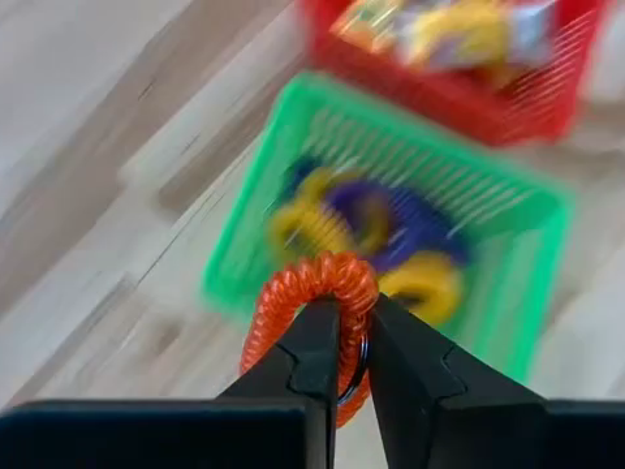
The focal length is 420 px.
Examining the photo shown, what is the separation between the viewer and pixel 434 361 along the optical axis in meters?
0.067

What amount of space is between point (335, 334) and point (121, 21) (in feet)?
0.830

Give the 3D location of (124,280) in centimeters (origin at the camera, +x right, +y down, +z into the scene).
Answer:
(-10.2, 2.5, 22.6)

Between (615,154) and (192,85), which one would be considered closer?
(192,85)

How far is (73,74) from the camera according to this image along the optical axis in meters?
0.239

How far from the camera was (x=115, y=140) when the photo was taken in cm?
23.7

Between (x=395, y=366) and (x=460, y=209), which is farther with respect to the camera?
(x=460, y=209)

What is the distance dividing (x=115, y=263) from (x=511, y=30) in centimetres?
25.1

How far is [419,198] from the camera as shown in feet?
0.737

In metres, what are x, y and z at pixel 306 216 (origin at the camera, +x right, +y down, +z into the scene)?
(-0.003, -0.009, 0.206)

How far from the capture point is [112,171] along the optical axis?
234mm

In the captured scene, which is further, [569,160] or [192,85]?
[569,160]

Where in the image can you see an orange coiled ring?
[307,289]

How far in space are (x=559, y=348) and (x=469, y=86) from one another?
0.172 metres

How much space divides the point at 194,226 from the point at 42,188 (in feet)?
0.278

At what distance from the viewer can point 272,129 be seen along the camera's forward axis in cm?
19.0

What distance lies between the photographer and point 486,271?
240 millimetres

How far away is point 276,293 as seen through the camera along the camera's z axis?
10.7cm
